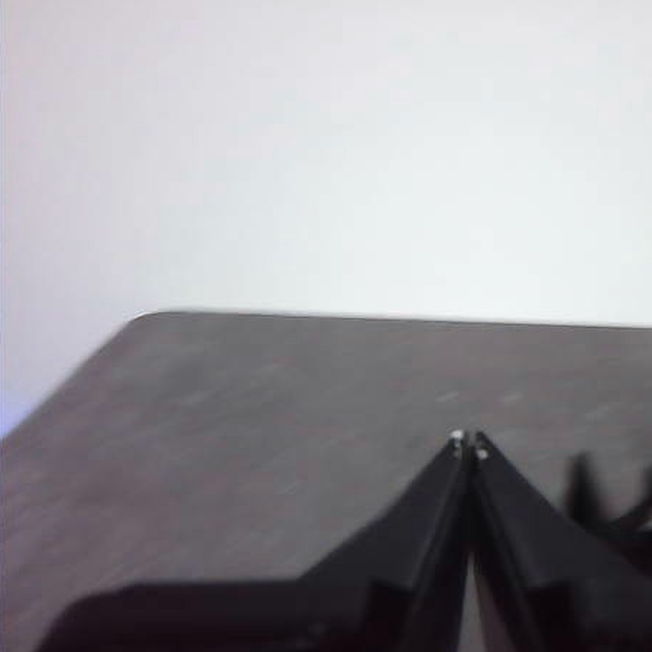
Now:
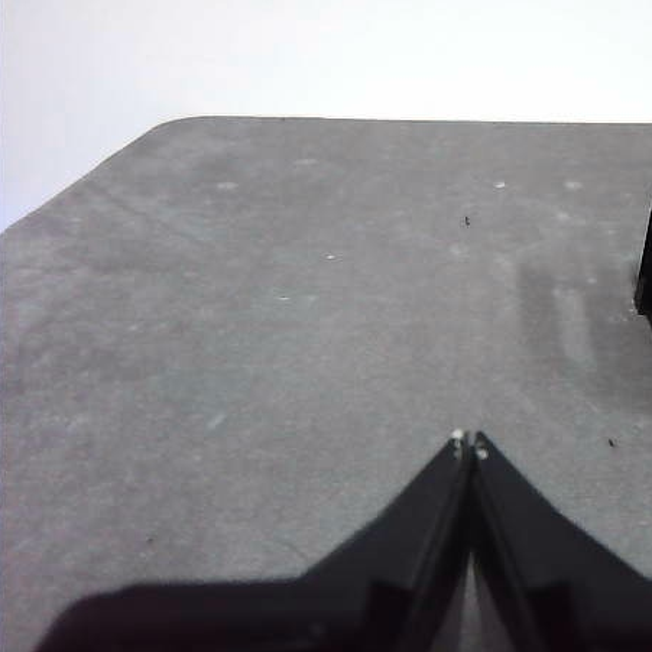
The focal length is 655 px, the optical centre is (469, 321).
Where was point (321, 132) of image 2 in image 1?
[286, 329]
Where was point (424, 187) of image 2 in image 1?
[378, 396]
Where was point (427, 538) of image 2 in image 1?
on the gripper
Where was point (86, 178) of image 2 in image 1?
[65, 386]
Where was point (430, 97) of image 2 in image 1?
[386, 295]
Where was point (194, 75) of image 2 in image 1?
[171, 275]
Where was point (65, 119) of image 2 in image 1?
[45, 310]
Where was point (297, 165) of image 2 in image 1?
[263, 370]
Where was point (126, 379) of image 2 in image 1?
hidden
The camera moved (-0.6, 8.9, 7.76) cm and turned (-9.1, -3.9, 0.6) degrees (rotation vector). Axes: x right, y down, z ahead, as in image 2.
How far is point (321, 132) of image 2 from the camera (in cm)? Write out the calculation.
Match in image 1: (286, 329)
Lens distortion: small
Corrected for the turn = (286, 329) rotated by (9.1, 3.9, -0.6) degrees = (331, 227)
Parallax in y = 227 − 132 = 95 px
Pixels from centre = 227 − 321 = -94 px
Depth = (focal length × move down − pixels from centre × move ahead) / parallax = (655 × 8.9 − (-94) × 7.76) / 95 = (5829.5 − (-729.44)) / 95 = 6558.94 / 95 = 69.0 cm
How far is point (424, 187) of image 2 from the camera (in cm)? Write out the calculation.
Match in image 1: (378, 396)
Lens distortion: small
Corrected for the turn = (378, 396) rotated by (9.1, 3.9, -0.6) degrees = (424, 292)
Parallax in y = 292 − 187 = 105 px
Pixels from centre = 292 − 321 = -29 px
Depth = (focal length × move down − pixels from centre × move ahead) / parallax = (655 × 8.9 − (-29) × 7.76) / 105 = (5829.5 − (-225.04)) / 105 = 6054.54 / 105 = 57.7 cm
